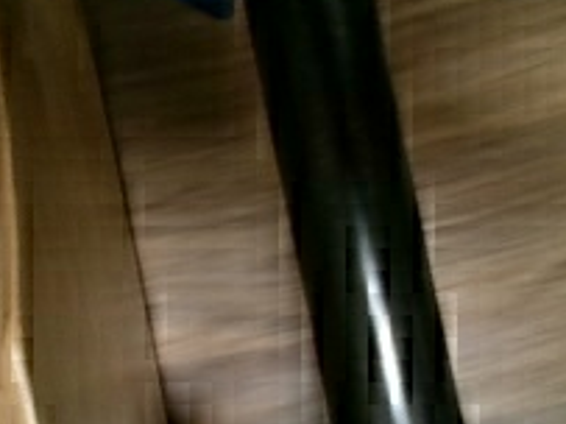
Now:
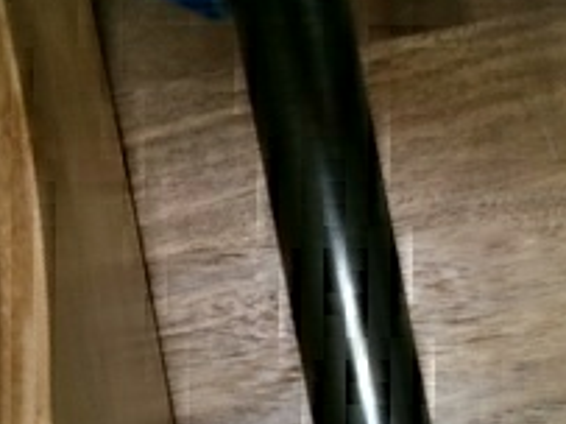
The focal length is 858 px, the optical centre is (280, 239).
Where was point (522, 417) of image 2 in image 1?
out of view
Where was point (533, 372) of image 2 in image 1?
out of view
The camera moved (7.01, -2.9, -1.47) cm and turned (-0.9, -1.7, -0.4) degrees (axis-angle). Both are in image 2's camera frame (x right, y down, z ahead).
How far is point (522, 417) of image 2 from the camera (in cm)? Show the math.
Same point in image 1: out of view, so can't triangulate
Depth by eye ~ 21.7 cm
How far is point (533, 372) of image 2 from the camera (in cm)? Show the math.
Same point in image 1: out of view, so can't triangulate
Depth by eye ~ 21.7 cm
